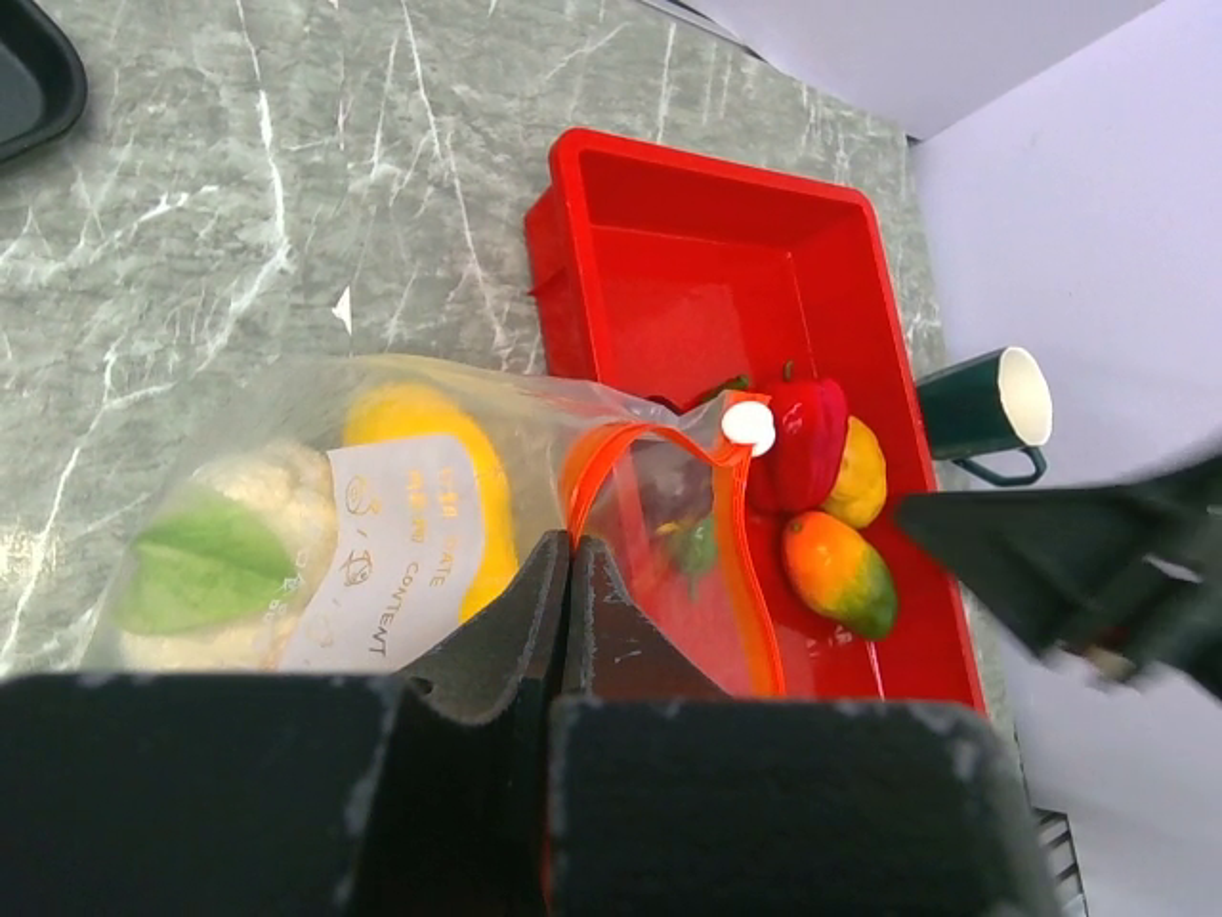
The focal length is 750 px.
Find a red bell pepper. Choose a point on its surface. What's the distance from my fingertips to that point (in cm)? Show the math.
Where the fingertips would meet: pixel (578, 552), depth ≈ 14.9 cm
Red bell pepper: pixel (791, 478), depth ≈ 50.4 cm
Ahead = object depth − fingertip depth = 50.4 − 14.9 = 35.5 cm
Right of the fingertips ≈ 12.9 cm
Down from the fingertips ≈ -0.8 cm
Total distance = √(ahead² + right² + down²) = √(35.5² + 12.9² + (-0.8)²) = 37.8 cm
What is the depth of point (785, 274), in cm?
61.9
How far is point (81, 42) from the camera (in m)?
0.354
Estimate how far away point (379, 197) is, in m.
0.428
